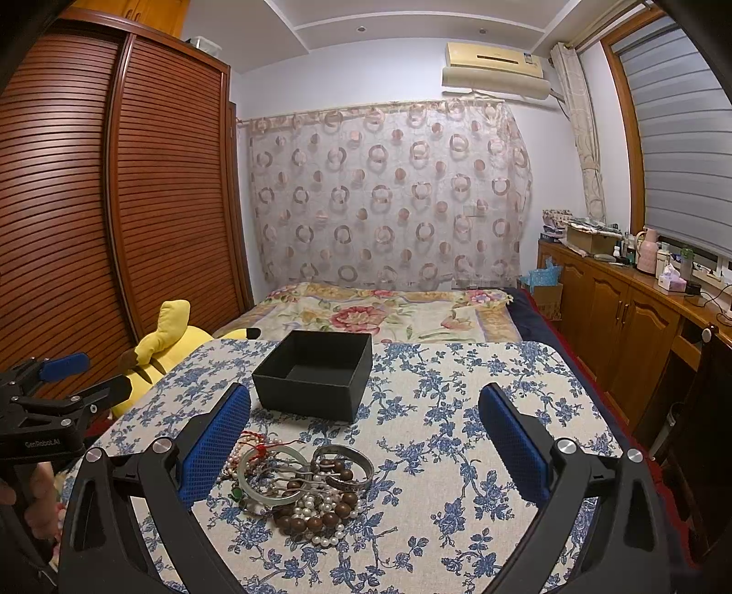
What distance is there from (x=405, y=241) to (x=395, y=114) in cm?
103.8

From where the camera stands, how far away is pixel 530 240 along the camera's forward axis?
6.455ft

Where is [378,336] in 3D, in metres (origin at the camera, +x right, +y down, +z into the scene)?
(0.055, 0.114, 1.118)

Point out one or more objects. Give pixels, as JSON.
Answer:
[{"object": "slatted wooden wardrobe", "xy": [114, 219]}]

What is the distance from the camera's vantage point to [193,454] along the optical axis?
2.52 inches

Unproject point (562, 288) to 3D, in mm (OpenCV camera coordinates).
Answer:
(1332, -134, 1564)

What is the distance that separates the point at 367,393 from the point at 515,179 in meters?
2.141

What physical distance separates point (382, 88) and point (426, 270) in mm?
1549

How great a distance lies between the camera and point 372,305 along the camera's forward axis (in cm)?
142.8

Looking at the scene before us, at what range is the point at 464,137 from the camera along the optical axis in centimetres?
176.2

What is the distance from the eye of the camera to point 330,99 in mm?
1811

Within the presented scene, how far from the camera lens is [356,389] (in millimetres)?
328

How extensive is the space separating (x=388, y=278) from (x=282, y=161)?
132.1 cm

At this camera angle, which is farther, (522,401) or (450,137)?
(450,137)

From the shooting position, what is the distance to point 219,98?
100.6 centimetres

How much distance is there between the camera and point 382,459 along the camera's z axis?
10.26 inches

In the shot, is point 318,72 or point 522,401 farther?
point 318,72

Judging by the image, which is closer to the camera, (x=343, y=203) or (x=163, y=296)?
(x=163, y=296)
